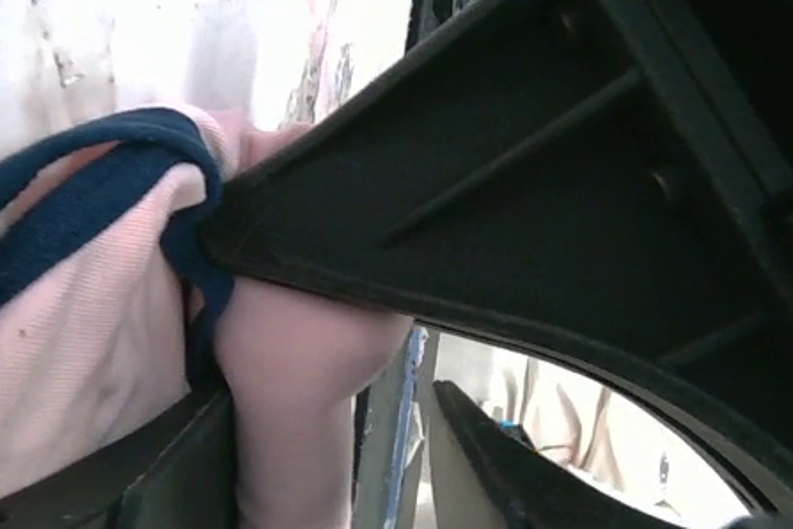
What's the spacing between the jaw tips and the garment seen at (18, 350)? Approximately 2.9 in.
